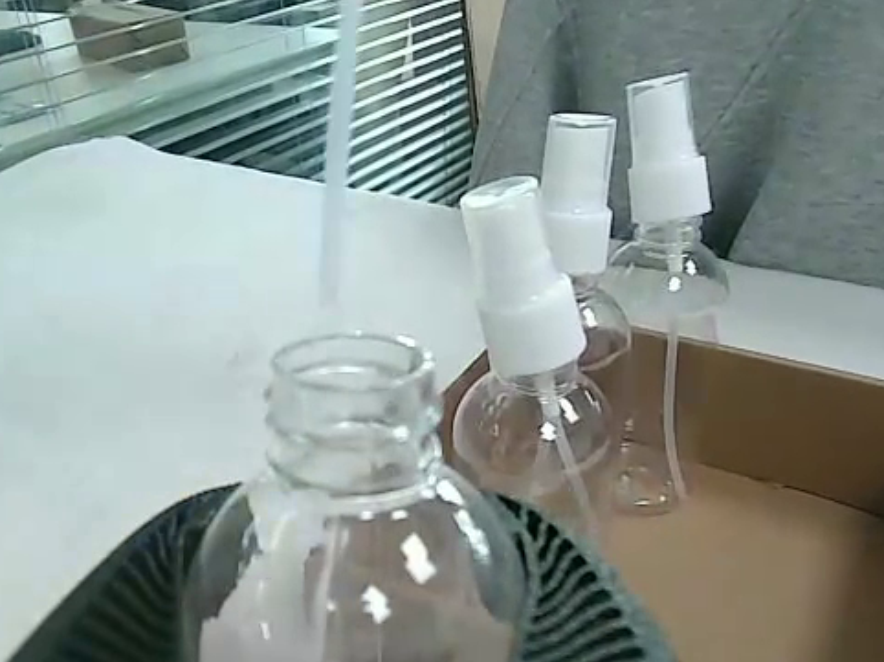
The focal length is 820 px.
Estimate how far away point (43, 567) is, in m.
0.30
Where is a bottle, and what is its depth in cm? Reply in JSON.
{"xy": [353, 593], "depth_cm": 9.9}
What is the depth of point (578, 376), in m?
0.20
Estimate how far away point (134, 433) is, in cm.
36.9
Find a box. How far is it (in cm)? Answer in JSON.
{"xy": [129, 35], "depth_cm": 89.2}
